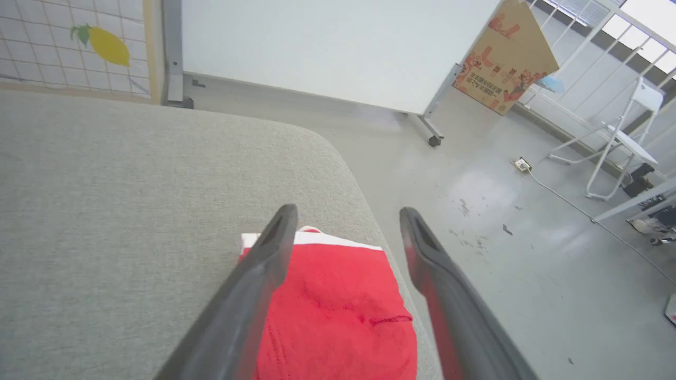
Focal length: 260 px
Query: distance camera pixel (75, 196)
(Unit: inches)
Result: 8 inches
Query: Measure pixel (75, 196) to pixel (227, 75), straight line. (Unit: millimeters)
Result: 816 millimeters
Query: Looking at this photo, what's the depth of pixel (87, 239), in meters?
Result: 0.19 meters
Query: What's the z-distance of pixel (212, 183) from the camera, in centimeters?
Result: 27 centimeters
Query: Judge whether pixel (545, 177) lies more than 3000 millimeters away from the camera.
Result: nope
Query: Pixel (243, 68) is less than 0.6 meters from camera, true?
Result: nope
